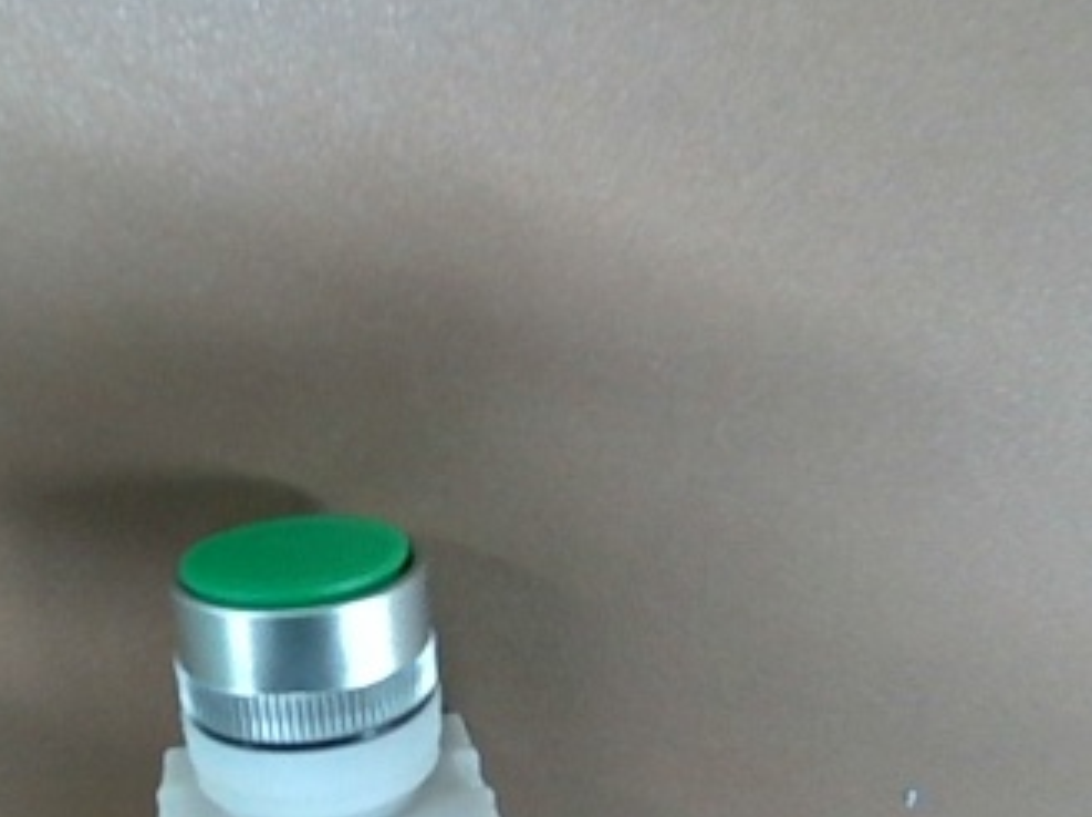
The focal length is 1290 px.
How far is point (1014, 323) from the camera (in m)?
0.158
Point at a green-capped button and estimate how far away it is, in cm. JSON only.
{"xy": [290, 562], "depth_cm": 13.6}
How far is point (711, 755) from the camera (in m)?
0.170
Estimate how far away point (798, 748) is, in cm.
17.2
